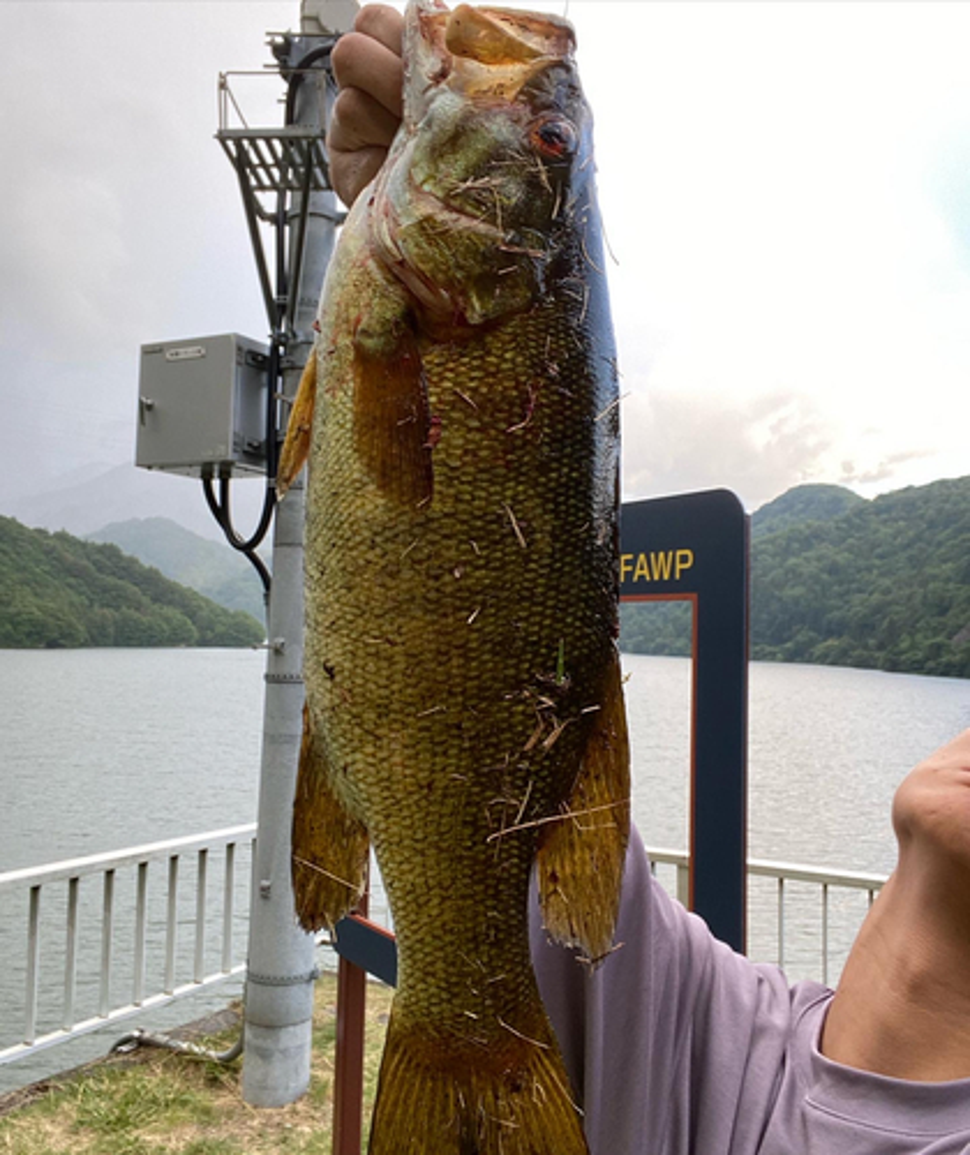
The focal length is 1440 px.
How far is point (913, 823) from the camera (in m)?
2.579
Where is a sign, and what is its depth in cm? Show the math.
Pixel: (721, 675)
Edge pixels: (684, 495), (735, 948)
Size in the image = sqrt((735 - 684)**2 + (948 - 495)**2) = 456 px
Actual size ~ 104.1 cm
Depth = focal length * actual size / size in the image = 1440 * 104.1 / 456 = 328.7 cm
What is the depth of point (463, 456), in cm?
236.7
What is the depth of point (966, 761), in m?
2.587
